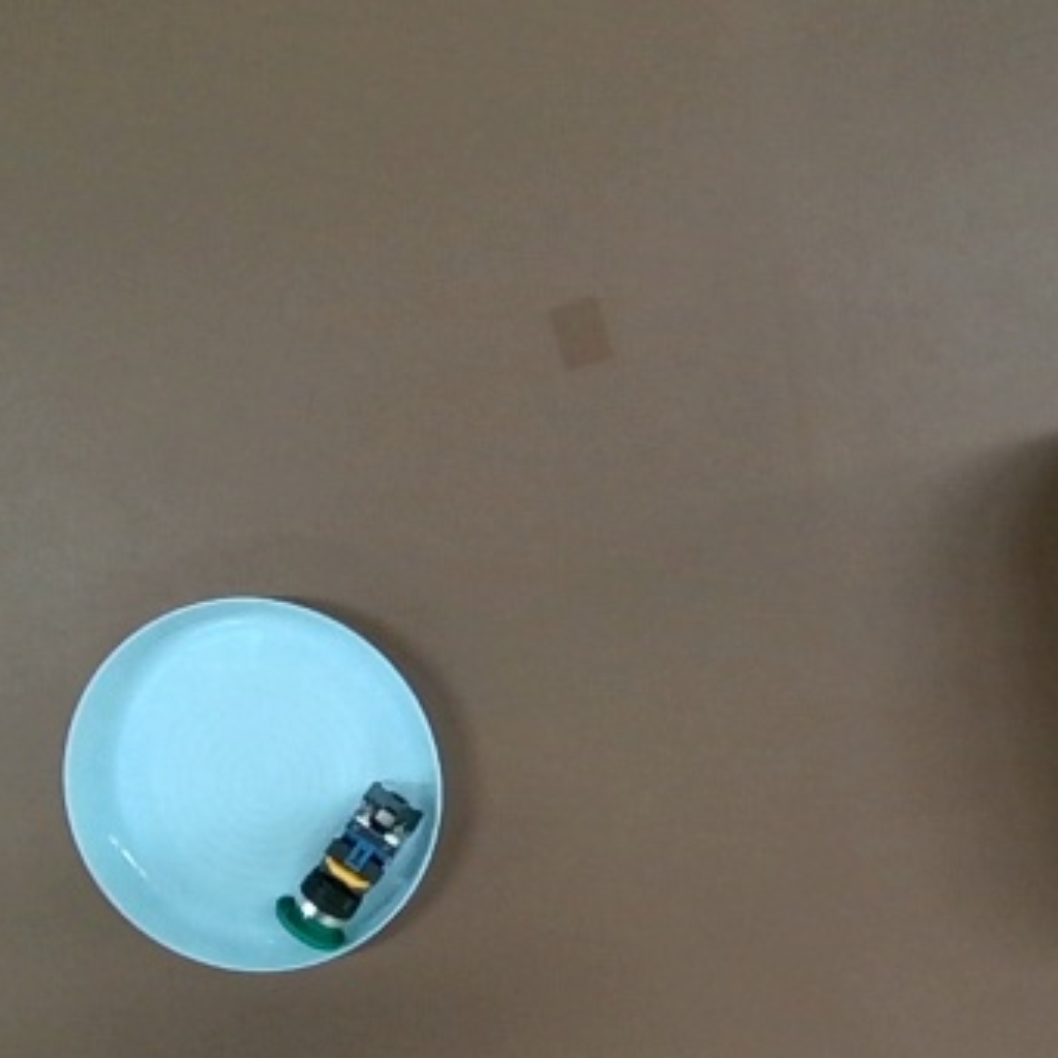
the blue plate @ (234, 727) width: 18.5 centimetres.
